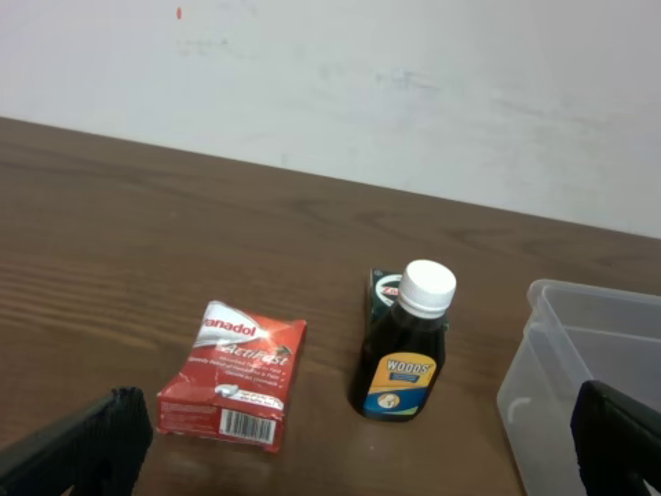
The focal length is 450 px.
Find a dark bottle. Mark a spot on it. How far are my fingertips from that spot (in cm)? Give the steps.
Where the fingertips would meet: pixel (345, 407), depth: about 9.5 cm
Dark bottle: pixel (404, 345), depth: about 25.8 cm
Forward = object depth - fingertip depth = 25.8 - 9.5 = 16.3 cm
Right of the fingertips: about 3.2 cm
Down from the fingertips: about 2.2 cm
Distance = sqrt(forward^2 + right^2 + down^2) = sqrt(16.3^2 + 3.2^2 + 2.2^2) = 16.8 cm
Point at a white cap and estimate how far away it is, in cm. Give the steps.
Location: (427, 284)
Opposite edges: (418, 315), (435, 262)
Apparent span = sqrt((435 - 418)^2 + (315 - 262)^2) = 56 px
Real span: about 3.2 cm
Distance = focal length * real span / apparent span = 450 * 3.2 / 56 = 25.7 cm
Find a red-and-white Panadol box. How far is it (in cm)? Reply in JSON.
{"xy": [223, 400], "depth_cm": 24.5}
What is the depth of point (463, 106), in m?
0.551
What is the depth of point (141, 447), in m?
0.093
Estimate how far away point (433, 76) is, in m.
0.532
